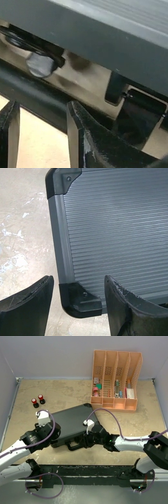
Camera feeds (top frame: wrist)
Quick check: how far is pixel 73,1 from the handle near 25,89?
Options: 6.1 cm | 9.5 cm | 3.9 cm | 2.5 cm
9.5 cm
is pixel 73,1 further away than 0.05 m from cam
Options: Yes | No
Yes
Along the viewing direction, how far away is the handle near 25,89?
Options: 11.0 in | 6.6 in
6.6 in
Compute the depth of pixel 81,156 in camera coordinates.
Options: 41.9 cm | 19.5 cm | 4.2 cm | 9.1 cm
9.1 cm
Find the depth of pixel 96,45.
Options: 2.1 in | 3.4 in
3.4 in
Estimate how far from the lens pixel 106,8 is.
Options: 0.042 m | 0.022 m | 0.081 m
0.081 m
